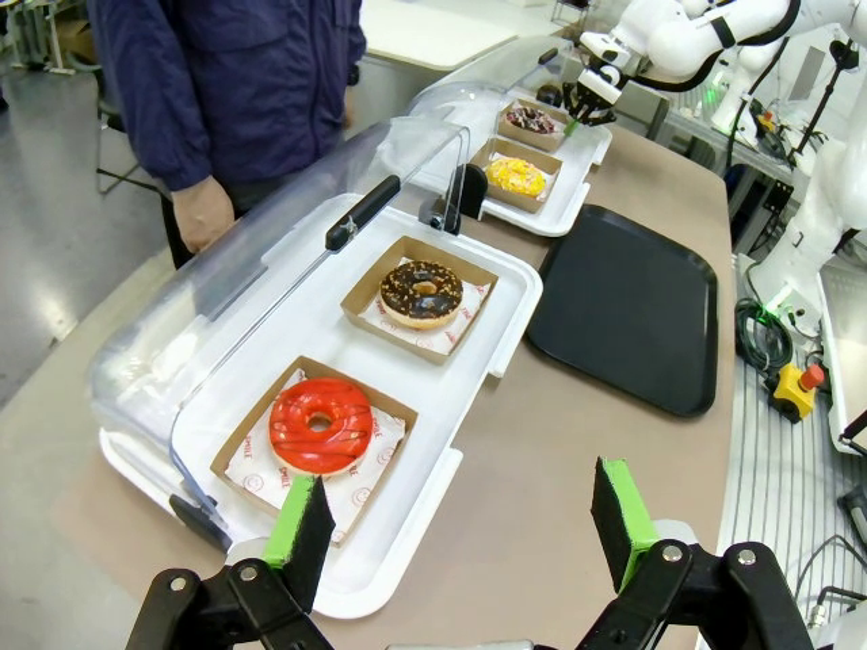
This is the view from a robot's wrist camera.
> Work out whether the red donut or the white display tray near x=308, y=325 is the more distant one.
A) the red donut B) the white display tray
B) the white display tray
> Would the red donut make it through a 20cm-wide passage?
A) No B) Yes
B) Yes
